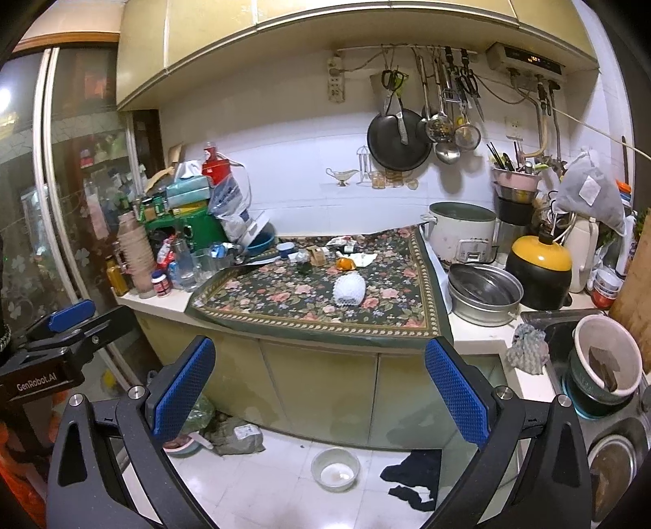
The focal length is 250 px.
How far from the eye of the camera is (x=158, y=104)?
2.887ft

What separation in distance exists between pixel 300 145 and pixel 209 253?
54.7 cm

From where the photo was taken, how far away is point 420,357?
1.797 feet

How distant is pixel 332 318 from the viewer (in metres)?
0.615

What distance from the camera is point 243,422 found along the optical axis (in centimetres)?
101.4

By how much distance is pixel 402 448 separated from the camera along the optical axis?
82.0 centimetres

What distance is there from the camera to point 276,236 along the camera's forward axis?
112.8cm

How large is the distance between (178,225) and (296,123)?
23.99 inches

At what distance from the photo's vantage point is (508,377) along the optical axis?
1.254 feet

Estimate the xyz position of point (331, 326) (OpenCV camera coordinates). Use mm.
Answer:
(29, 138, 591)

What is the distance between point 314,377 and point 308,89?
3.338 feet

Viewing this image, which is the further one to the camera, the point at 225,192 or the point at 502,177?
the point at 225,192

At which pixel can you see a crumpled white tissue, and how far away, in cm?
(364, 259), 88.2 cm

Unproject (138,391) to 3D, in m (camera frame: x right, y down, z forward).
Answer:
(-0.068, 0.046, 0.067)

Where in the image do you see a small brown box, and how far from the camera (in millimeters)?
(317, 255), 893 millimeters

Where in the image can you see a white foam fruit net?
(348, 288)

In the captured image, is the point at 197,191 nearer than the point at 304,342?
No

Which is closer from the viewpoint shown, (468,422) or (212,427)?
(468,422)

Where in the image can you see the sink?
(557,337)

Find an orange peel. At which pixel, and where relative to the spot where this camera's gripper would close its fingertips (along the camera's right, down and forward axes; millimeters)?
(345, 263), offset (84, -53, 699)

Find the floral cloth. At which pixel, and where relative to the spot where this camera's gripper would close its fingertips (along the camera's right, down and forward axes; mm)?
[285, 303], offset (-97, 61, 564)

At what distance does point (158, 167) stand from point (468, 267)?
59.96 inches

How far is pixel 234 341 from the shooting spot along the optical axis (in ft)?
2.305
